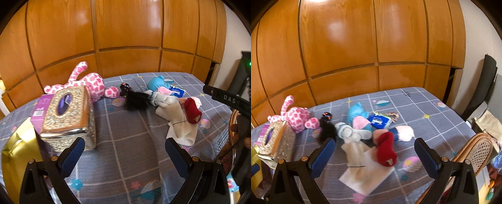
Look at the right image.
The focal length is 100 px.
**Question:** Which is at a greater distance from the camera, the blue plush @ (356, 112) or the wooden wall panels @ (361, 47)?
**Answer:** wooden wall panels

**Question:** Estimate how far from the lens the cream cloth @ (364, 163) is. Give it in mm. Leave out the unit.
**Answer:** 200

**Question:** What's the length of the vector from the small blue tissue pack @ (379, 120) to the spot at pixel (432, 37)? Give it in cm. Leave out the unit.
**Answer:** 68.9

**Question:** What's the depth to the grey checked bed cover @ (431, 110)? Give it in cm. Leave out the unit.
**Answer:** 40.1

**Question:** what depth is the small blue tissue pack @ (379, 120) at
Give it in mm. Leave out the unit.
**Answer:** 325

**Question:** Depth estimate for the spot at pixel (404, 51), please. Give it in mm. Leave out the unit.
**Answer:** 483

